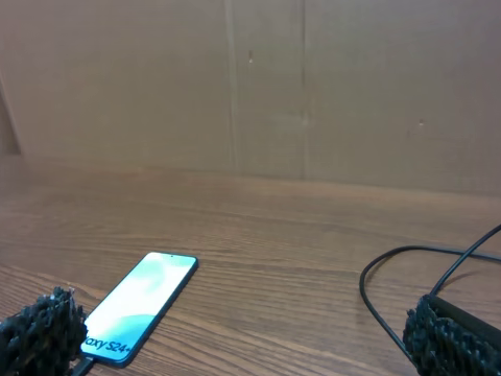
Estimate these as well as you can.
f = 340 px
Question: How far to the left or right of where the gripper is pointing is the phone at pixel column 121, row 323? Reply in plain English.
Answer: The off-center distance of the phone at pixel column 121, row 323 from the gripper centerline is 13.2 centimetres to the left.

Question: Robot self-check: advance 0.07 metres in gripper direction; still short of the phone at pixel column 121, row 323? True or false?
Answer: True

